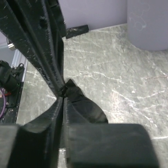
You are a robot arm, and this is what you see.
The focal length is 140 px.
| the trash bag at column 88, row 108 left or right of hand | right |
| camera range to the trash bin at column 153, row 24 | 41.1 cm |
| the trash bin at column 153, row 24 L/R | right |
